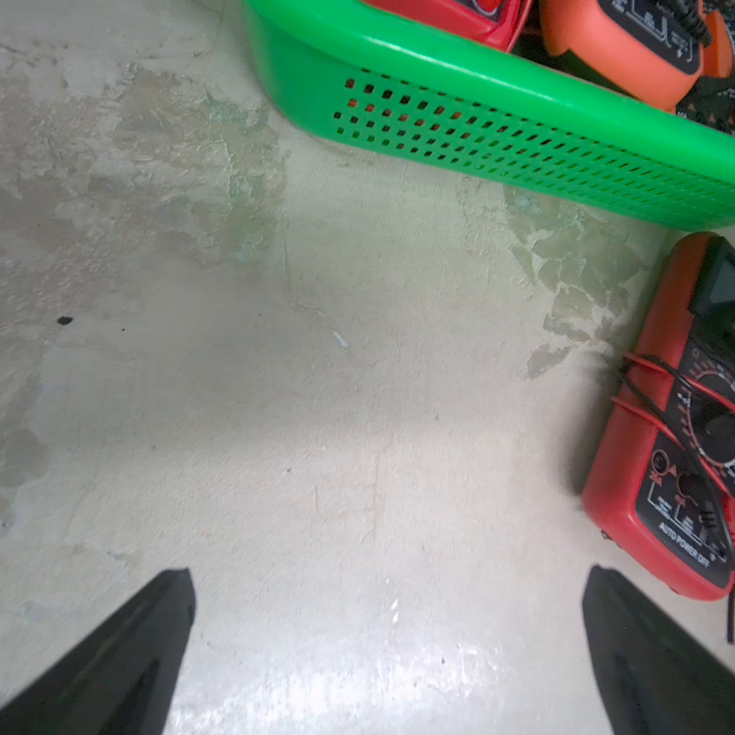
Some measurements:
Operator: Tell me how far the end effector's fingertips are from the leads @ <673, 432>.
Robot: 18.1cm
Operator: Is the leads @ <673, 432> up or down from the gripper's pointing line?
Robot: down
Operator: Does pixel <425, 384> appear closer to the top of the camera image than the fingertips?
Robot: yes
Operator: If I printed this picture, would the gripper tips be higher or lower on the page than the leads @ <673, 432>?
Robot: lower
